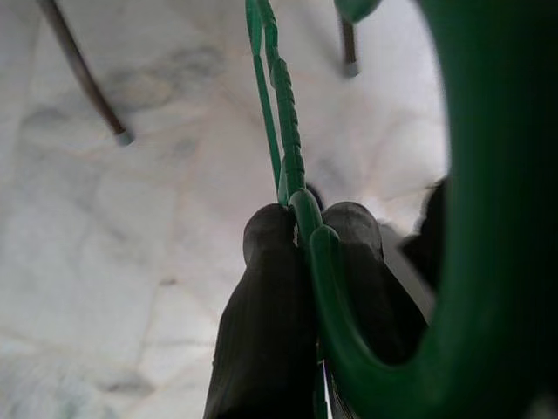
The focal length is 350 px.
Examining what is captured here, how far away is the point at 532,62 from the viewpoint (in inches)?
2.39

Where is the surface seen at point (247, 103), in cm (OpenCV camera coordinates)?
(-5.1, -17.6, 56.8)

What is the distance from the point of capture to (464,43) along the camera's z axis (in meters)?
0.068

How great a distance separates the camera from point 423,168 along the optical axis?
57.2 centimetres

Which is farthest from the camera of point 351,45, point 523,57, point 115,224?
point 115,224

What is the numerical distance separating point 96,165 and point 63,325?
0.312 meters

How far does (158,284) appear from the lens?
2.073ft

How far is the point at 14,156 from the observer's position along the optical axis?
0.603 m

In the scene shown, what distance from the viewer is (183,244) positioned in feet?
2.022

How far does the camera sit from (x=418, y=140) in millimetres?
565

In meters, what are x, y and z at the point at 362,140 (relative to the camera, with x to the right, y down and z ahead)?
(0.135, -0.115, 0.569)

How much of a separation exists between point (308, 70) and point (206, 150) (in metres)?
0.210

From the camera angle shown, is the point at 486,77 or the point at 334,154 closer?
the point at 486,77

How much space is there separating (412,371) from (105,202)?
2.091 ft

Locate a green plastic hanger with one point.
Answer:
[302,219]

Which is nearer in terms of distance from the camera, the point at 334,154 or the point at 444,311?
the point at 444,311

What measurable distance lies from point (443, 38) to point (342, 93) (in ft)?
1.683

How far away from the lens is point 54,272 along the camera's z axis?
0.641 metres
